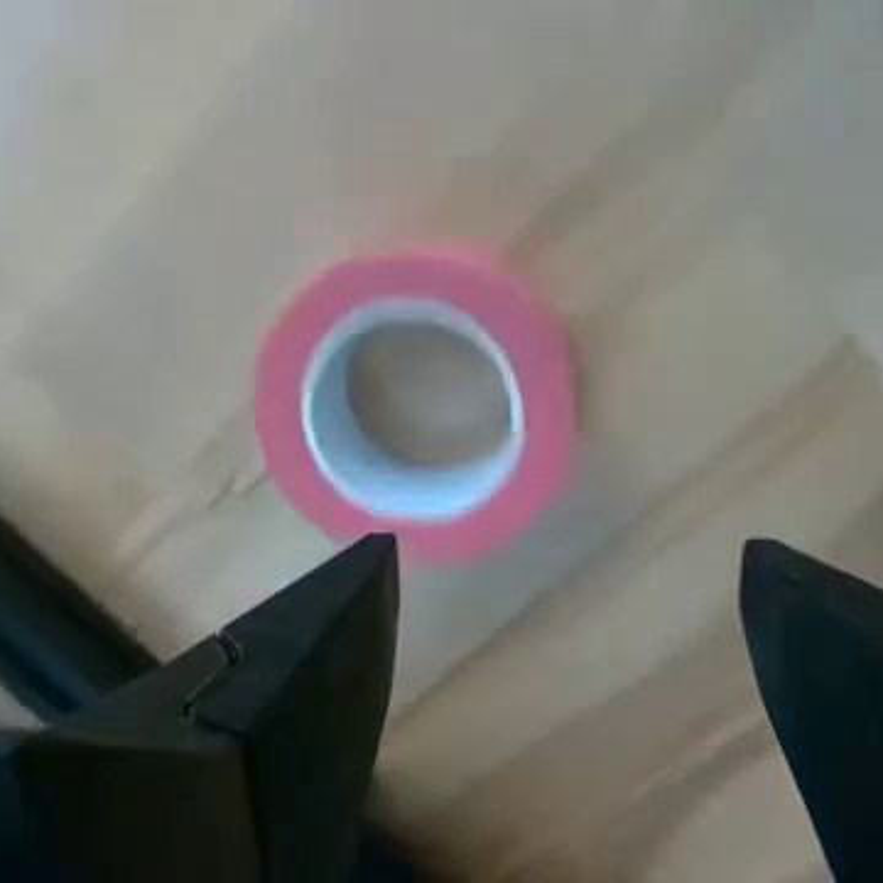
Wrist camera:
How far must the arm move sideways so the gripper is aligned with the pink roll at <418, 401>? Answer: 3 cm to the left
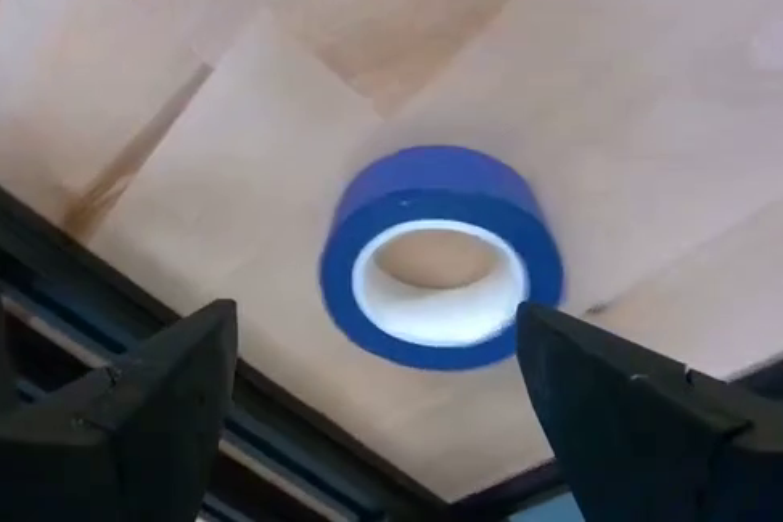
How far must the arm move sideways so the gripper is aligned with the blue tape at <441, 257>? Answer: 3 cm to the right
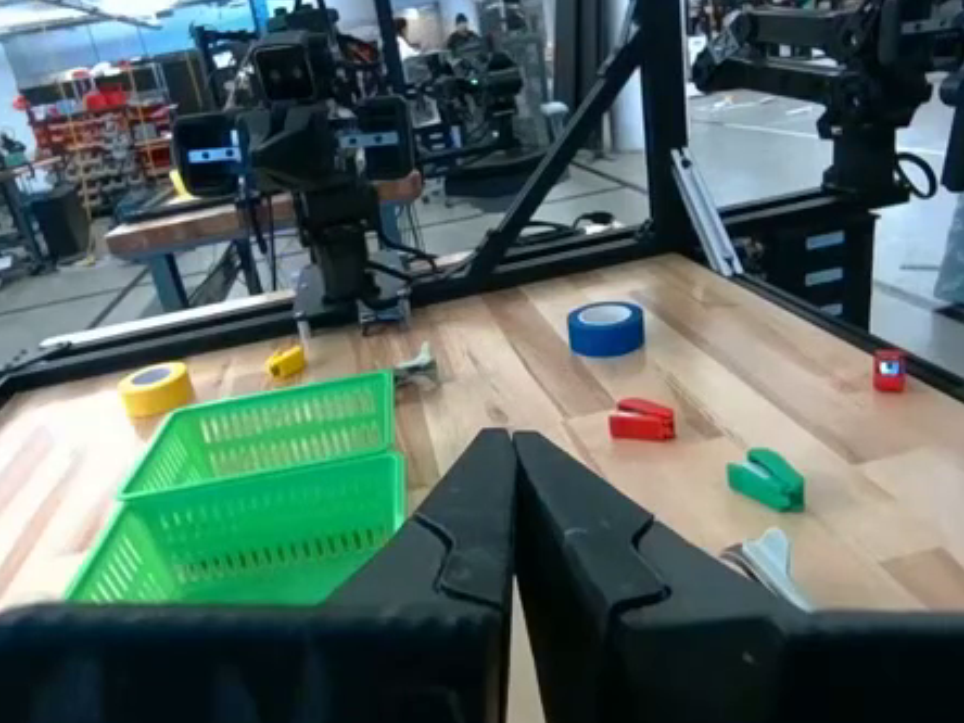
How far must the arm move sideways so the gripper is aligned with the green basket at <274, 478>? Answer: 11 cm to the left
